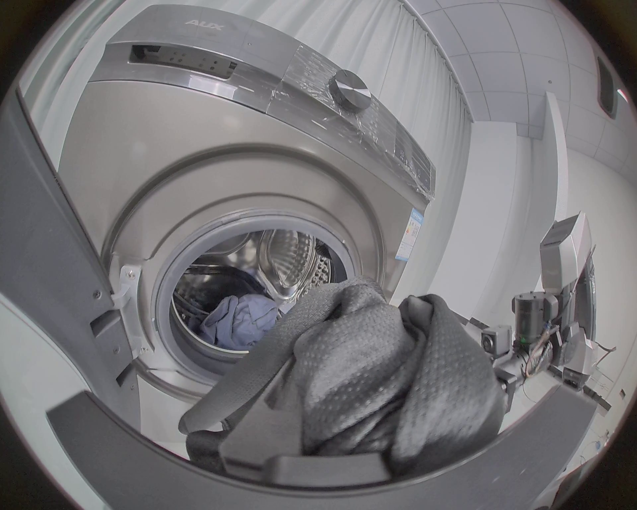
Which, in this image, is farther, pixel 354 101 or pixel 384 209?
pixel 384 209

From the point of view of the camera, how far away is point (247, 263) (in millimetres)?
481

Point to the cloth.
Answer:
(379, 371)

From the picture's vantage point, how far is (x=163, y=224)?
0.447ft

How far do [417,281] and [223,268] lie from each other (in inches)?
79.05

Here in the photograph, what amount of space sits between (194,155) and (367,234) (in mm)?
260

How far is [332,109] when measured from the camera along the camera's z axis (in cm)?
16.2

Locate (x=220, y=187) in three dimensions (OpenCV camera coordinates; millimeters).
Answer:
(-100, -68, 156)

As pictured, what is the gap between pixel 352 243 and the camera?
27.8 cm

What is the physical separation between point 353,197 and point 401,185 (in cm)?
11.0

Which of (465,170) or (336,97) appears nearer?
(336,97)

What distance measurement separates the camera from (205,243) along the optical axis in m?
0.16

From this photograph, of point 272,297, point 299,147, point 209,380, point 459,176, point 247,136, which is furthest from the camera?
point 459,176

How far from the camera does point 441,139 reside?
50.77 inches

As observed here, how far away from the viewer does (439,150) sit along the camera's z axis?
130.5 cm

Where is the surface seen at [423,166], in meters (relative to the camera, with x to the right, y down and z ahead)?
(0.216, -0.180, 0.296)

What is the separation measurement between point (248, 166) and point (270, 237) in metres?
0.34

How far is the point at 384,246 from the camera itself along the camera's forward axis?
0.31 meters
